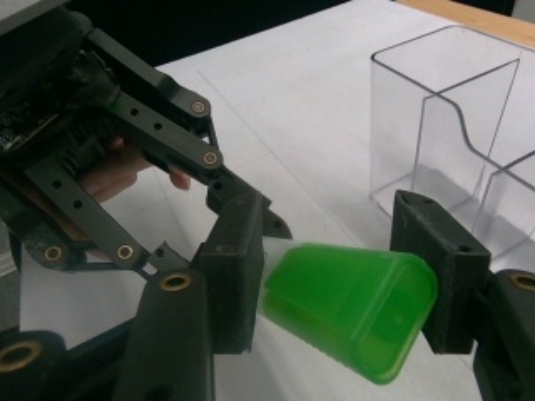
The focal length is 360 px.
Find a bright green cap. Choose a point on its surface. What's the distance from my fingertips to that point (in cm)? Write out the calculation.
Where the fingertips would meet: pixel (324, 221), depth: about 11.2 cm
Bright green cap: pixel (350, 306), depth: about 7.2 cm
Ahead = object depth - fingertip depth = 7.2 - 11.2 = -4.0 cm
Right of the fingertips: about 0.2 cm
Down from the fingertips: about 1.4 cm
Total distance = sqrt(ahead^2 + right^2 + down^2) = sqrt((-4.0)^2 + 0.2^2 + 1.4^2) = 4.2 cm
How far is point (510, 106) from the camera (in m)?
0.19
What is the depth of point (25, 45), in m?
0.12
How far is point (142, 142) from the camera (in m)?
0.14
